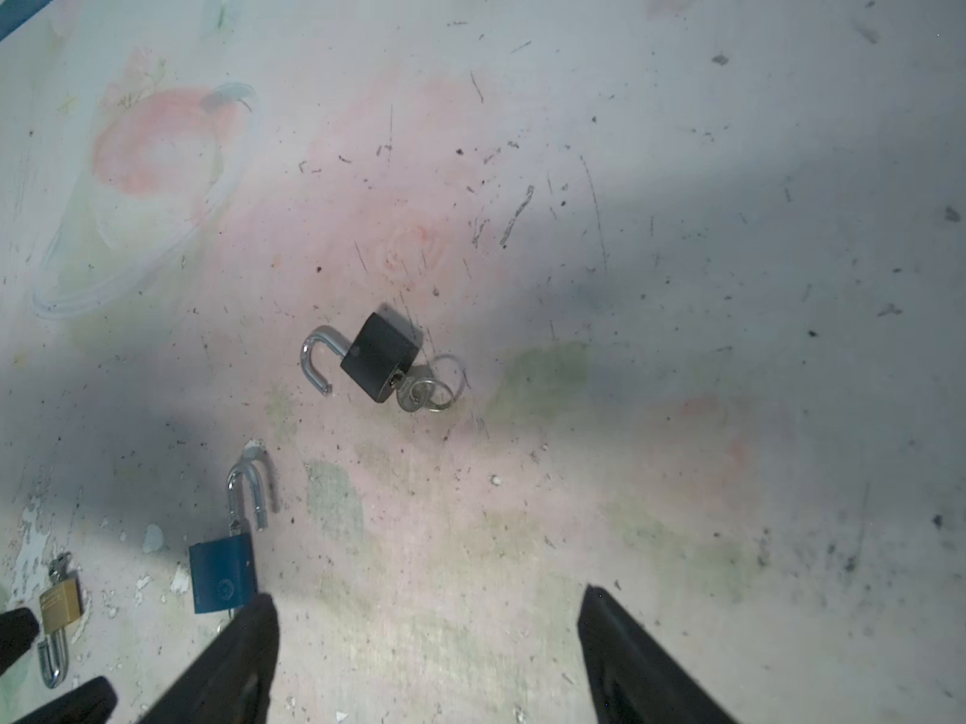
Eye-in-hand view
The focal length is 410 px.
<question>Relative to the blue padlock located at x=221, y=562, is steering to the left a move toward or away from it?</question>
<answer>toward</answer>
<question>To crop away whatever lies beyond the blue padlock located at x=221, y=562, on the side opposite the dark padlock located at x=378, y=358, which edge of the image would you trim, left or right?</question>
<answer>left</answer>
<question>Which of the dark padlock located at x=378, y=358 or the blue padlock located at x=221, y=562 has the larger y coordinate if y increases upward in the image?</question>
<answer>the dark padlock</answer>
